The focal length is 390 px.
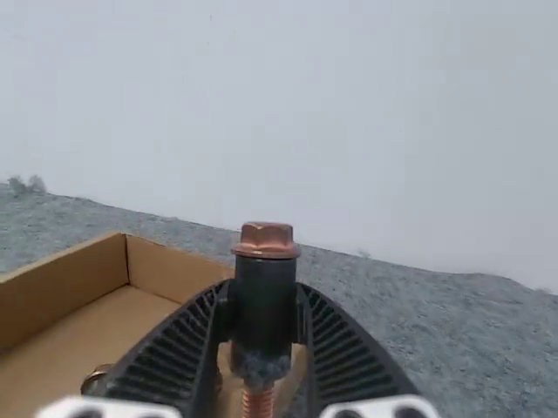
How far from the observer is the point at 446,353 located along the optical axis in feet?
1.156

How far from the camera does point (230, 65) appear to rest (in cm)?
44.0

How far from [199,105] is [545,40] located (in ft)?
1.157

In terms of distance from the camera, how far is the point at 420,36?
1.242 feet

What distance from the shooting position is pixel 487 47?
1.204ft

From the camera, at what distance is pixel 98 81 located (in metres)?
0.496

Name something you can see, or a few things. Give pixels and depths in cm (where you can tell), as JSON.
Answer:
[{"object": "cardboard box", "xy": [65, 288]}, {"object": "pale wall", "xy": [349, 104], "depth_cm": 41.7}]

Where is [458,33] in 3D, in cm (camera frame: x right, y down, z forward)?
(17.0, -16.0, 37.0)

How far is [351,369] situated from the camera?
87mm

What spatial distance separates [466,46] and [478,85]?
3.8cm

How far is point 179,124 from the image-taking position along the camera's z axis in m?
0.484

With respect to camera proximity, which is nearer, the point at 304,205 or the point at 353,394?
the point at 353,394

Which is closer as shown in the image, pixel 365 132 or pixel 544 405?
pixel 544 405

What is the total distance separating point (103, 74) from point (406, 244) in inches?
16.52

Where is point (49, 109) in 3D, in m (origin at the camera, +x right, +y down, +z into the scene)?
(-0.303, -0.129, 0.533)

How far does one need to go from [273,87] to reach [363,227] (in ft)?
0.626

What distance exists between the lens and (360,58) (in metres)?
0.400

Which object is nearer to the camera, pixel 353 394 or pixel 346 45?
pixel 353 394
